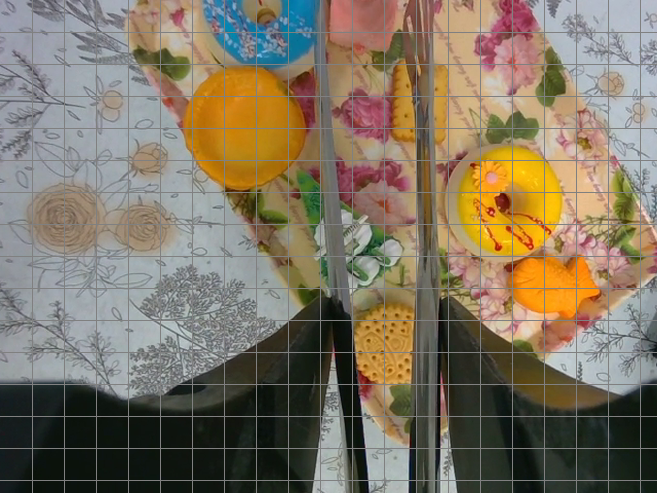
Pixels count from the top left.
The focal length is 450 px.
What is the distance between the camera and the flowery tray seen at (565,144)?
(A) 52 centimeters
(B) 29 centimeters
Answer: B
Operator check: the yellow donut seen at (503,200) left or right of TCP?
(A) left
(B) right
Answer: B
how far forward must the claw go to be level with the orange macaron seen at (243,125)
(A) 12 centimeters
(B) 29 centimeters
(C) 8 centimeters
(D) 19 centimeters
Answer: A
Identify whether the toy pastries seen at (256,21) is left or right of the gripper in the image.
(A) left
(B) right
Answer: A
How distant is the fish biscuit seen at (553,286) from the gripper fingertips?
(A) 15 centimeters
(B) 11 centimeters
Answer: A
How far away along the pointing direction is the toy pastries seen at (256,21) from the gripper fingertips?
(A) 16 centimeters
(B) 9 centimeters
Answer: A
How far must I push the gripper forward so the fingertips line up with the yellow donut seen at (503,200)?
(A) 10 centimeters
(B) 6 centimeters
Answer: A
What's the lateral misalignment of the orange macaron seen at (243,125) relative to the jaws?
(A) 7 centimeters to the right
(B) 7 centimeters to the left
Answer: B
